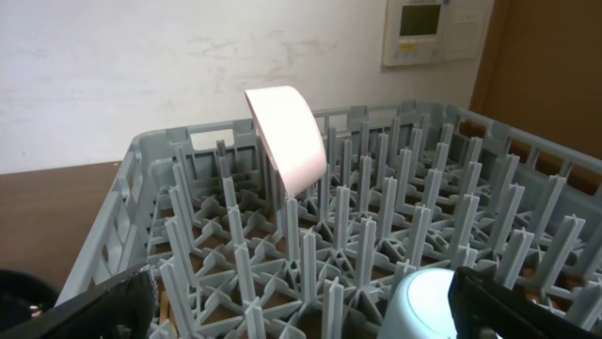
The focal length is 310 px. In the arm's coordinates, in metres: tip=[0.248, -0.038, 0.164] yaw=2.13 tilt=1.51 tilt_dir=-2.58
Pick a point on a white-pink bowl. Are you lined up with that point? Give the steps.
White-pink bowl: at (287, 137)
Where the gripper would land, going straight down: below the image
Gap right in the image ~ -0.013 m
Gap up in the image ~ 0.183 m
Image right, in the arm's axes = (cos(yaw), sin(yaw)) = (cos(2.13), sin(2.13)) = (-0.531, 0.848)
Image up, in the arm's axes = (-sin(yaw), cos(yaw)) = (-0.848, -0.531)
Move = gap right * image right + gap up * image up = -0.013 * (-0.531, 0.848) + 0.183 * (-0.848, -0.531) = (-0.148, -0.108) m
Goal = tip + move = (0.248, -0.038) + (-0.148, -0.108) = (0.100, -0.146) m
Length of the move = sqrt((-0.148)**2 + (-0.108)**2) = 0.183 m
Lined up (within 0.02 m)? 0.183 >= 0.02, so no
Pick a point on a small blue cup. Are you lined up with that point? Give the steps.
Small blue cup: at (423, 301)
Where the gripper would land, going straight down: below the image
Gap right in the image ~ 0.068 m
Gap up in the image ~ 0.050 m
Image right, in the arm's axes = (cos(yaw), sin(yaw)) = (cos(2.13), sin(2.13)) = (-0.531, 0.848)
Image up, in the arm's axes = (-sin(yaw), cos(yaw)) = (-0.848, -0.531)
Move = gap right * image right + gap up * image up = 0.068 * (-0.531, 0.848) + 0.050 * (-0.848, -0.531) = (-0.079, 0.031) m
Goal = tip + move = (0.248, -0.038) + (-0.079, 0.031) = (0.169, -0.007) m
Length of the move = sqrt((-0.079)**2 + 0.031**2) = 0.085 m
Lined up (within 0.02 m)? 0.085 >= 0.02, so no
